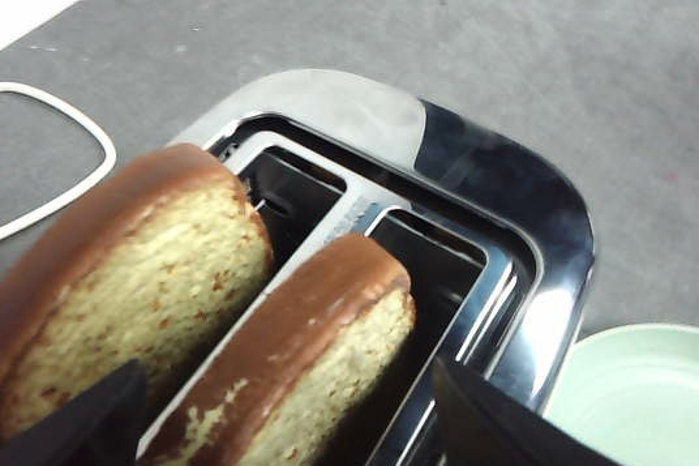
Question: How far is the bread near (282, 419) from the fingertips, broken down into sideways, up-down and forward-back? Use a full sentence.
Answer: The end effector reaches the bread near (282, 419) with its fingertips after moving 0.3 centimeters to the left, 1.1 centimeters down and 0.1 centimeters back.

